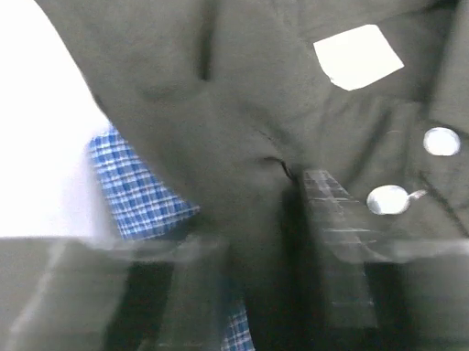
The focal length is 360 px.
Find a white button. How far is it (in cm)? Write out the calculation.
Location: (441, 140)
Opposite edges: (424, 141), (460, 141)
Apparent size = 460 − 424 = 36 px
Physical size ≈ 1.6 cm
Distance = focal length × physical size / apparent size = 360 × 1.6 / 36 = 16.0 cm
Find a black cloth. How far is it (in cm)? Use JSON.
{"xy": [196, 58], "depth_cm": 17.3}
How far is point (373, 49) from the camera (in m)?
0.201
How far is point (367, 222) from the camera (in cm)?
9.0
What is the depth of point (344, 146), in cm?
17.0
